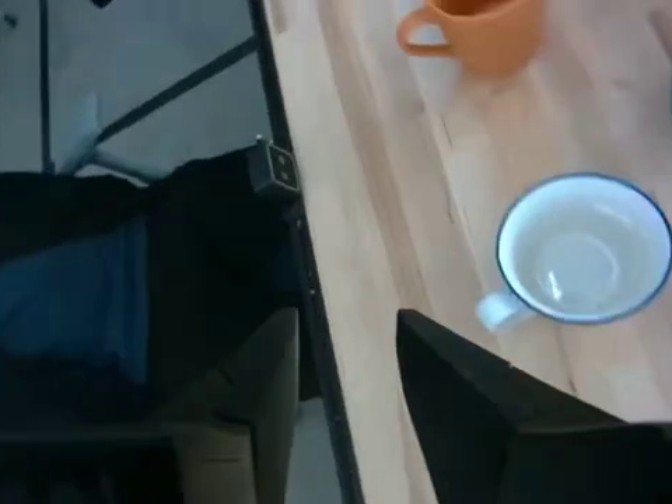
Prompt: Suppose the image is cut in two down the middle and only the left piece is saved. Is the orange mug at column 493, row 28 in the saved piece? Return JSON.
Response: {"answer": "no"}

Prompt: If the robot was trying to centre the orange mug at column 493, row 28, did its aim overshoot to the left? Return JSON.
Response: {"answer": "yes"}

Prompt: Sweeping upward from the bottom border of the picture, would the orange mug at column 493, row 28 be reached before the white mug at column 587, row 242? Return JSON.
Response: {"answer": "no"}

